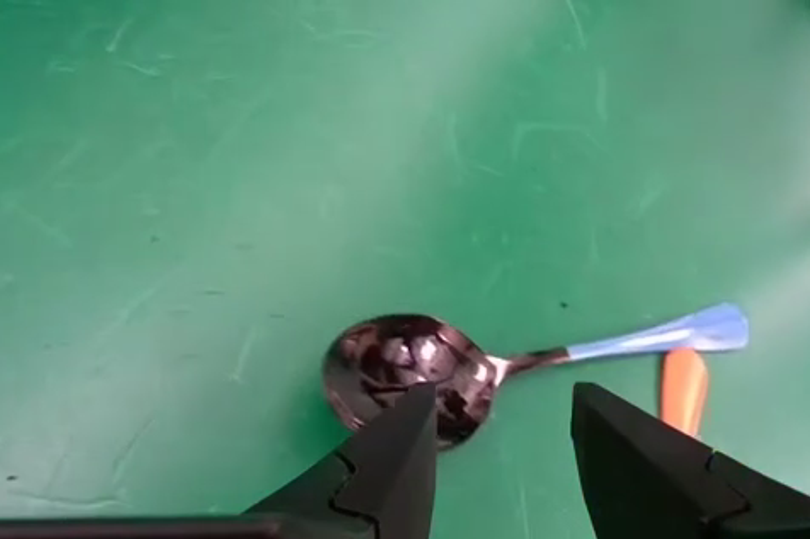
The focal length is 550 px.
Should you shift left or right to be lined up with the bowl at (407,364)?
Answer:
Left
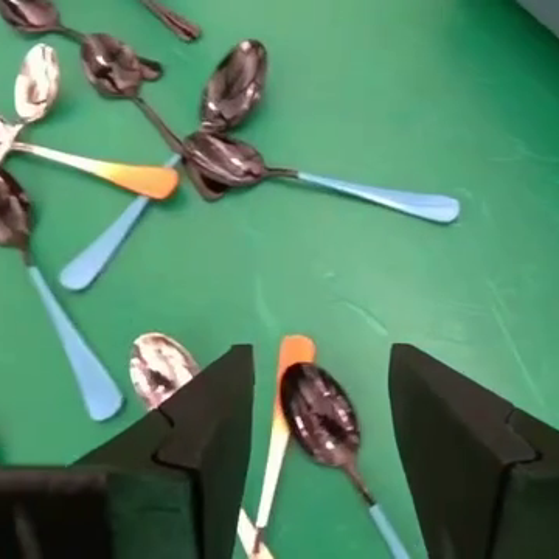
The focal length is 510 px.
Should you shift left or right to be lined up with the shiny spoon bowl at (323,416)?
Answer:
Right
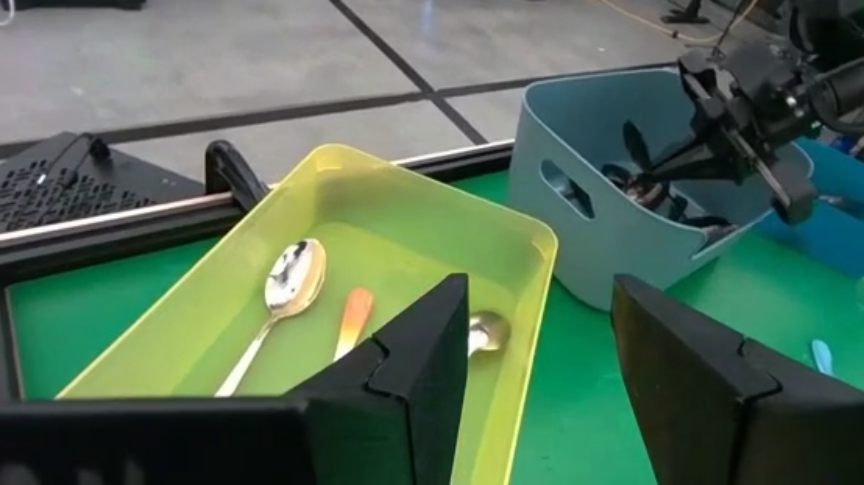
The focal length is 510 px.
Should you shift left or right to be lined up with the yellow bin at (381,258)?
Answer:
Left
